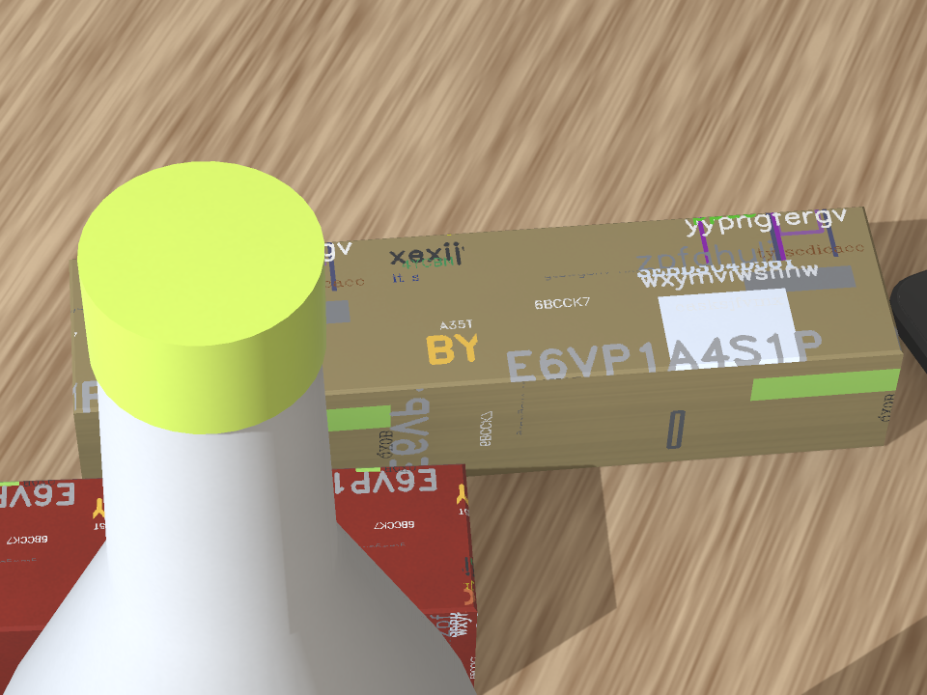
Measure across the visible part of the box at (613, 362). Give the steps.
Real span ~ 5.9 cm
Opposite edges: (604, 224), (620, 464)
Span in the image = sqrt((620 - 604)**2 + (464 - 224)**2) = 241 px
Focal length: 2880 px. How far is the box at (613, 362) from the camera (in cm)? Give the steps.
Distance from the camera = focal length * real span / span in the image = 2880 * 5.9 / 241 = 70.5 cm
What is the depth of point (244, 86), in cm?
78.9
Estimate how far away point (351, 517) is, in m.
0.651
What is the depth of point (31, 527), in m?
0.647
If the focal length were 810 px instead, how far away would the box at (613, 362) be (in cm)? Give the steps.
Distance from the camera = focal length * real span / span in the image = 810 * 5.9 / 241 = 19.8 cm
